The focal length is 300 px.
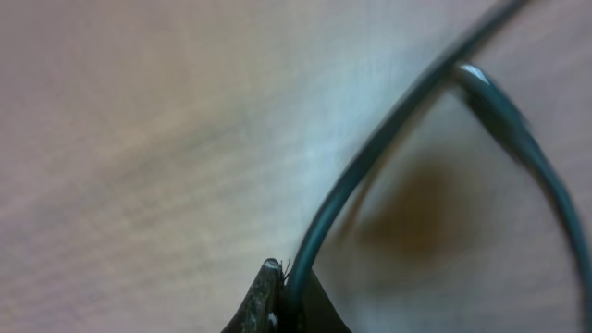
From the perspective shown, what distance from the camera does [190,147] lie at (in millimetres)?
135

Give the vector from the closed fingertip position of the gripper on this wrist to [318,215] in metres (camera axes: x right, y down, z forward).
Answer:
(0.010, -0.015, 0.024)

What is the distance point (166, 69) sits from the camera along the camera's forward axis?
13.9cm

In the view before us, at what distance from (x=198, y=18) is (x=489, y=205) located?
139 mm

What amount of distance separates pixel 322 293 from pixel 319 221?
50 millimetres

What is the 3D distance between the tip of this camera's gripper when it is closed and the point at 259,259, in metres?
0.035

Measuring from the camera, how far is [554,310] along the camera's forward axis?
0.098 meters

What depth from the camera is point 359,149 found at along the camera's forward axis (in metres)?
0.114

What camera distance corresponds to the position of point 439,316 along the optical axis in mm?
107

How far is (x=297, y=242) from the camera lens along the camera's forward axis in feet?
0.400

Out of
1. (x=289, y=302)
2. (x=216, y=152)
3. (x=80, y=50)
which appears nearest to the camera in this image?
(x=289, y=302)

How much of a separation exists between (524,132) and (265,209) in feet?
0.319

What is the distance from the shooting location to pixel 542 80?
9.7cm

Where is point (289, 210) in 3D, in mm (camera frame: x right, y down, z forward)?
(-2, 19, 123)

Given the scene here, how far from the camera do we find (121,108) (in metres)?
0.146

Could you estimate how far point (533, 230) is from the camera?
9.9 centimetres

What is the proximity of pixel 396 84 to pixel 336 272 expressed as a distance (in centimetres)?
7.5

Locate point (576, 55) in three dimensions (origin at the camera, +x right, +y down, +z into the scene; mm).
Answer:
(90, -35, 95)

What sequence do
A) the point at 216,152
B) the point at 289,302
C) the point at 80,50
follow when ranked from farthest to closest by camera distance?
the point at 80,50 > the point at 216,152 > the point at 289,302

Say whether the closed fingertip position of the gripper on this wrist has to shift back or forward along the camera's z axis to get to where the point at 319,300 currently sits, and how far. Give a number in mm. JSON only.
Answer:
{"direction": "back", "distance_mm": 28}

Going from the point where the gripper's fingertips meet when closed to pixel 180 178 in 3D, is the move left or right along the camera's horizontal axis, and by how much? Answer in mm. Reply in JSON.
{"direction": "left", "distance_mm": 51}

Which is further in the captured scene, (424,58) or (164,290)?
(164,290)

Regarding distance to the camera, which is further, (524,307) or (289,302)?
(524,307)

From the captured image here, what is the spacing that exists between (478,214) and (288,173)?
70 mm

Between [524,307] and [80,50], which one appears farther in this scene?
[80,50]

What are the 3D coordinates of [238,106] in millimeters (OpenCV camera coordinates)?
(-24, -25, 128)
